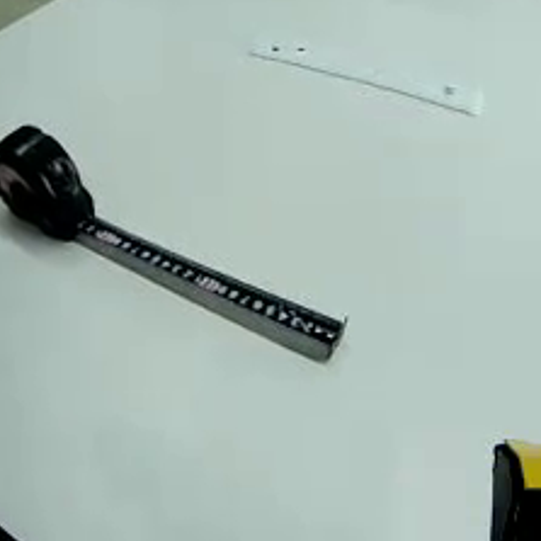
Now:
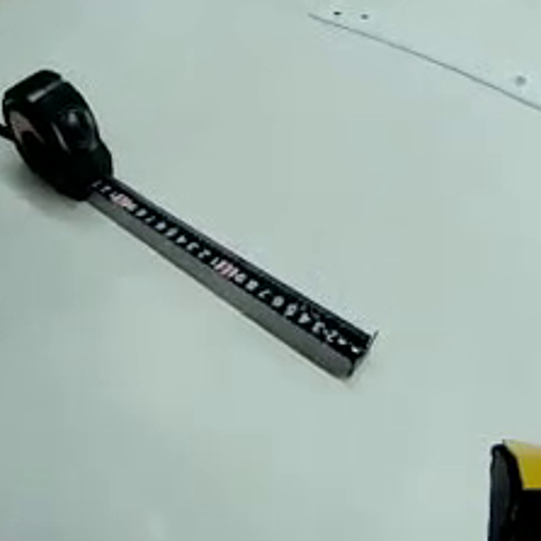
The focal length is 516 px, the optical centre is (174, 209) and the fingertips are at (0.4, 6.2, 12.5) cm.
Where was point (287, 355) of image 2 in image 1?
[271, 350]
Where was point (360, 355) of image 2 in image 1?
[335, 339]
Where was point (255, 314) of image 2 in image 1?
[240, 318]
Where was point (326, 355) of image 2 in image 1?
[306, 344]
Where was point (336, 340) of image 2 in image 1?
[312, 330]
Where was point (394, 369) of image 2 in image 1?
[368, 348]
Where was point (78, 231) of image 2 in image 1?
[68, 267]
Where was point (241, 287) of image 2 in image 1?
[224, 297]
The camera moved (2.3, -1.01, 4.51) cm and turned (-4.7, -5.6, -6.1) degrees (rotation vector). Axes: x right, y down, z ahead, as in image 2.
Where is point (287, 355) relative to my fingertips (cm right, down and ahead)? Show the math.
Same point in image 1: (271, 350)
Lens distortion: small
Without the rotation = (271, 350) rotated by (4.7, 5.6, 6.1) degrees = (308, 320)
Shift in y = 320 − 355 = -35 px
Pixels from centre = 320 − 209 = 111 px
Depth = (focal length × move down − pixels from centre × move ahead) ÷ shift = (516 × (-1.01) − 111 × 4.51) ÷ (-35) = (-521.16 − 500.61) ÷ (-35) = -1021.77 ÷ (-35) = 29.2 cm
Right of the camera ≈ 6.7 cm
Down from the camera ≈ 8.6 cm
Offset = (right, down, depth) − fingertips = (6.7, 8.6, 29.2) − (0.4, 6.2, 12.5) = (6.3, 2.4, 16.7) cm
Between the fingers? no
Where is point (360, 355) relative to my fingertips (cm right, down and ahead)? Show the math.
Same point in image 1: (335, 339)
Lens distortion: large, but it has little effect on this depth
Without the rotation = (335, 339) rotated by (4.7, 5.6, 6.1) degrees = (376, 318)
Shift in y = 318 − 355 = -37 px
Pixels from centre = 318 − 209 = 109 px
Depth = (focal length × move down − pixels from centre × move ahead) ÷ shift = (516 × (-1.01) − 109 × 4.51) ÷ (-37) = (-521.16 − 491.59) ÷ (-37) = -1012.75 ÷ (-37) = 27.4 cm
Right of the camera ≈ 10.6 cm
Down from the camera ≈ 8.3 cm
Offset = (right, down, depth) − fingertips = (10.6, 8.3, 27.4) − (0.4, 6.2, 12.5) = (10.2, 2.1, 14.9) cm
Between the fingers? no
